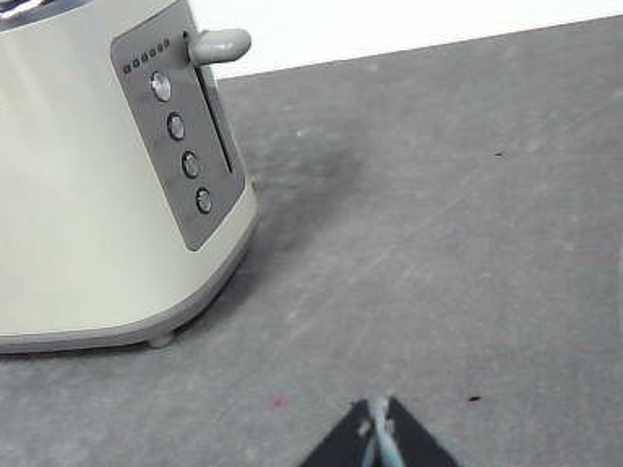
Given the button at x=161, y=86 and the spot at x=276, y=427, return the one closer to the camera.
The spot at x=276, y=427.

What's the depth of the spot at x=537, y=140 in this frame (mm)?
508 millimeters.

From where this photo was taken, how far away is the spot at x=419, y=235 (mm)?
436 millimeters.

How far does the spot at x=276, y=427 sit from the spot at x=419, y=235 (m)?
0.163 meters.

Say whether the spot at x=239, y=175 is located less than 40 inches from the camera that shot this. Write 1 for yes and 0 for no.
1

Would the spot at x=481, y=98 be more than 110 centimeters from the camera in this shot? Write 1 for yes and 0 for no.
0

